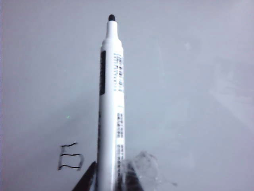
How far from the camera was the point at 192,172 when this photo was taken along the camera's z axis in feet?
0.925

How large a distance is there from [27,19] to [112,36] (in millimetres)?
356

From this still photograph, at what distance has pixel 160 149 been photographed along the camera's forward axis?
11.46 inches

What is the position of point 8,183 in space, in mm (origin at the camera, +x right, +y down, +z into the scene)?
(-256, 189, 381)

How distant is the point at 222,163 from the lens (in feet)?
0.884

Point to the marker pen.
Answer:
(111,103)

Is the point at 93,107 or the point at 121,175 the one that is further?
the point at 93,107

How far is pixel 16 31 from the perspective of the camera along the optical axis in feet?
1.250

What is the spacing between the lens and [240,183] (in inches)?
10.61

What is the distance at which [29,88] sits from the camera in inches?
13.42

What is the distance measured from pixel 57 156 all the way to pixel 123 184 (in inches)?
11.52

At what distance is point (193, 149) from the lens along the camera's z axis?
28.2 centimetres

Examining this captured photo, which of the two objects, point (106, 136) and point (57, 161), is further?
point (57, 161)

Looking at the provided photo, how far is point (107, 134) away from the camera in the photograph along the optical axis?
0.309ft

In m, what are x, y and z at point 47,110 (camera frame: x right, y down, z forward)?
(-0.148, 0.029, 0.329)

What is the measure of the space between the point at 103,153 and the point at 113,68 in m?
0.050

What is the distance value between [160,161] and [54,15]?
13.98 inches
